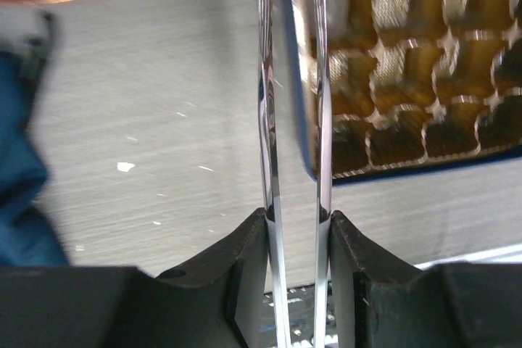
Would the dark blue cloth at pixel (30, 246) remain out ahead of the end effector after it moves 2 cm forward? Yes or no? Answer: Yes.
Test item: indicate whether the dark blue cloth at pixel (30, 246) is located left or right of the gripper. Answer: That's left.
